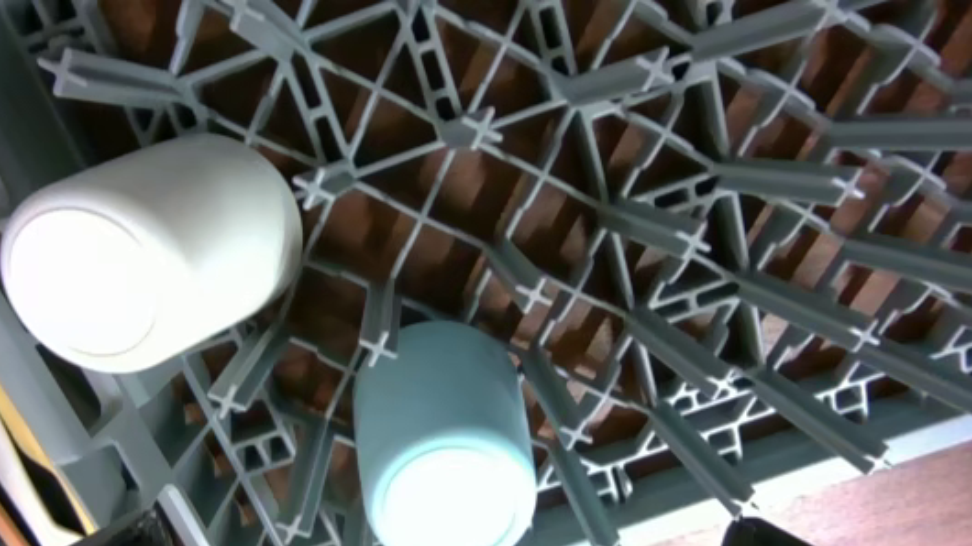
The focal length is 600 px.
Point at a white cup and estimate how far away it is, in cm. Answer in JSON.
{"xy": [145, 259], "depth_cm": 16.7}
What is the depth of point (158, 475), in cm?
23.0
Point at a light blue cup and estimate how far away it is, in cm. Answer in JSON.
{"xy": [441, 449], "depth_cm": 19.6}
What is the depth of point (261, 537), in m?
0.295
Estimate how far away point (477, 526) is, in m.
0.205
